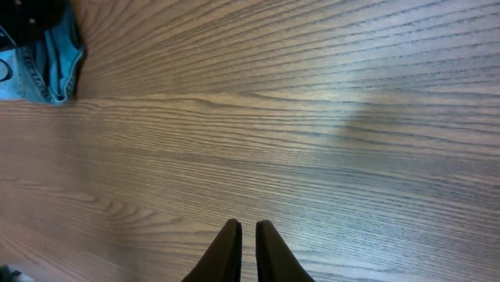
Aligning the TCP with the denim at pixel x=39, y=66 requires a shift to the left.
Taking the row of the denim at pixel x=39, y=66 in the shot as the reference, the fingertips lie below it.
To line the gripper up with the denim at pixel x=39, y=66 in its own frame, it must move 0.016 m up.
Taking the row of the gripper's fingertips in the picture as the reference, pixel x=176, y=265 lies below it.
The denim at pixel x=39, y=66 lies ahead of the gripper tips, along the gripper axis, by 0.309 m.
